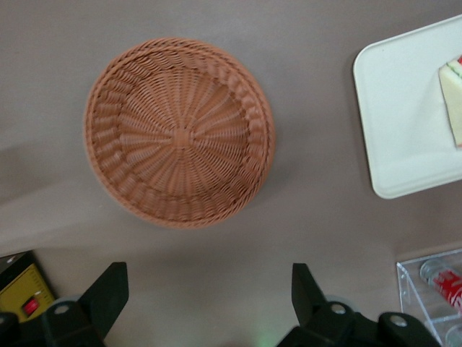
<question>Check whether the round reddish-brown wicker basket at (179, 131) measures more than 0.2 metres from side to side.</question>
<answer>yes</answer>
